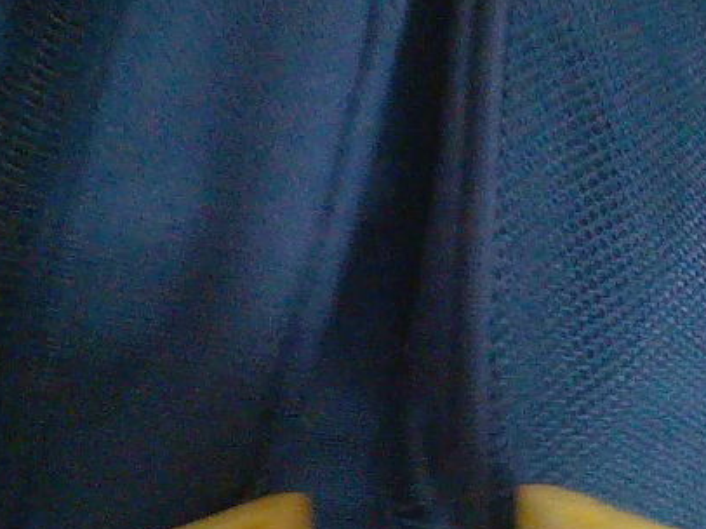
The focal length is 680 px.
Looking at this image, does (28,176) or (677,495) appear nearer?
(28,176)

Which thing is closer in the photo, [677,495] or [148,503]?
[148,503]

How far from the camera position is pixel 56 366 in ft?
0.278

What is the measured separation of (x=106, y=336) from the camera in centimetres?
8.7

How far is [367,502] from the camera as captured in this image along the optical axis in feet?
0.320

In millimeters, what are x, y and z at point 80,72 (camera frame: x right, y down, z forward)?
(-34, -24, 86)

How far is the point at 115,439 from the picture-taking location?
8.7 cm

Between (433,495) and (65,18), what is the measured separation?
0.079 metres

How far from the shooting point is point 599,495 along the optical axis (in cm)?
9.9

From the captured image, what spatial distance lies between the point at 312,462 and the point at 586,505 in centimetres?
3.7

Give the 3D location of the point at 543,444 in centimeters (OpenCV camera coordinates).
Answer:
(2.7, 2.5, 9.3)

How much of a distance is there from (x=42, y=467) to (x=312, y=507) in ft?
0.114

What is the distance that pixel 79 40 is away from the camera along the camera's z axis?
8.7cm

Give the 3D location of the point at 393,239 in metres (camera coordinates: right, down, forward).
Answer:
(0.006, -0.004, 0.104)

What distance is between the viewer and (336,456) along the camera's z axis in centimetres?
9.6

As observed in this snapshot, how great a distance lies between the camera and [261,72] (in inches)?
3.77

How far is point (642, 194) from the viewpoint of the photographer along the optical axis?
109 mm

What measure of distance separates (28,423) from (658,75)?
0.357ft

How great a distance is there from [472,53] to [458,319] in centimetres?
3.9

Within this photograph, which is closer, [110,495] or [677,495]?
[110,495]

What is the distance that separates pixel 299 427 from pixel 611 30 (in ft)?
0.261
